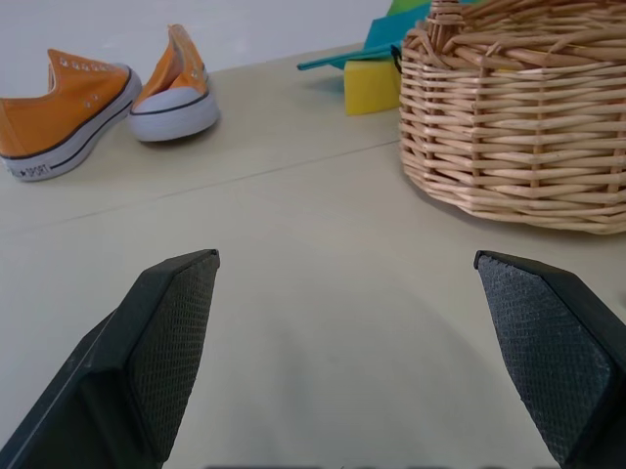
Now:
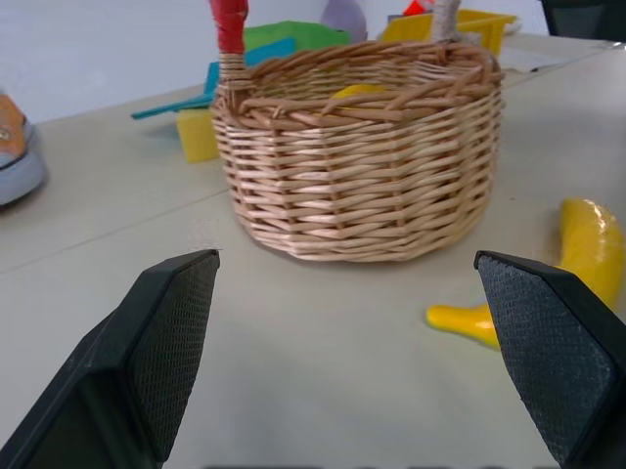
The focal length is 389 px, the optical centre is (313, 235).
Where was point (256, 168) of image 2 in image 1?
[447, 113]
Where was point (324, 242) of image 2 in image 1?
[509, 200]
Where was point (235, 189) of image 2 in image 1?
[409, 137]
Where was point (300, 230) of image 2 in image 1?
[483, 184]
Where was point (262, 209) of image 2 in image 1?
[441, 159]
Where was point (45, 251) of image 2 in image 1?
[221, 178]
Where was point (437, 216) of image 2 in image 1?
out of view
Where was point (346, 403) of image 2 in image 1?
hidden
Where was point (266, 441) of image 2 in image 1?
[445, 380]
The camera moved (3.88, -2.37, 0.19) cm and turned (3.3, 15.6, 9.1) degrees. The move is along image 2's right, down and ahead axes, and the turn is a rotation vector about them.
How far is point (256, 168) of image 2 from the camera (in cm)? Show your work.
Match in image 1: (447, 113)
Lens distortion: small
Without the rotation = (447, 113) rotated by (-3.3, -15.6, -9.1) degrees = (318, 132)
Disparity in x = 318 - 256 = 62 px
Pixels from centre = 318 - 313 = 5 px
Depth = (focal length * move right - pixels from centre * move ahead) / disparity = (389 * 3.88 - 5 * 0.19) / 62 = (1509.32 - 0.95) / 62 = 1508.37 / 62 = 24.3 cm
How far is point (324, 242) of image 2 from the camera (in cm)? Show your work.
Match in image 1: (509, 200)
Lens distortion: small
Without the rotation = (509, 200) rotated by (-3.3, -15.6, -9.1) degrees = (384, 205)
Disparity in x = 384 - 324 = 60 px
Pixels from centre = 384 - 313 = 71 px
Depth = (focal length * move right - pixels from centre * move ahead) / disparity = (389 * 3.88 - 71 * 0.19) / 60 = (1509.32 - 13.49) / 60 = 1495.83 / 60 = 24.9 cm
